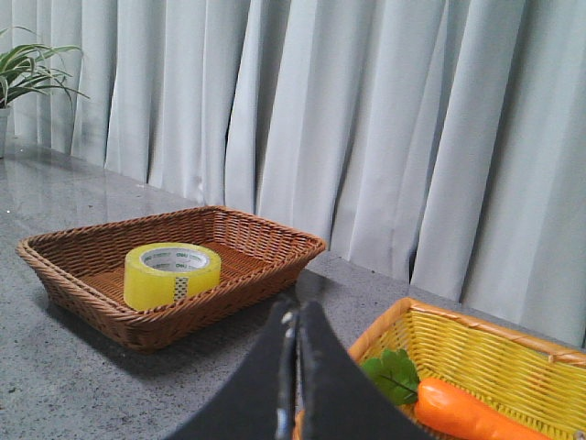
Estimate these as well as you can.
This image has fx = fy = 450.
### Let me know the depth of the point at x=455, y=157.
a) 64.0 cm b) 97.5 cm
a)

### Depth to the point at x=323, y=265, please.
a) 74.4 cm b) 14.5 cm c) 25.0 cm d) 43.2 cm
a)

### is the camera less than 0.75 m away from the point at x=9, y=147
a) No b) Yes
a)

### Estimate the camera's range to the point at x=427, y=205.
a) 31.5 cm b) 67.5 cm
b)

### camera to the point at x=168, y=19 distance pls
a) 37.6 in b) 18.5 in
a)

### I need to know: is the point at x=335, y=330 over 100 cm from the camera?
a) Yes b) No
b)

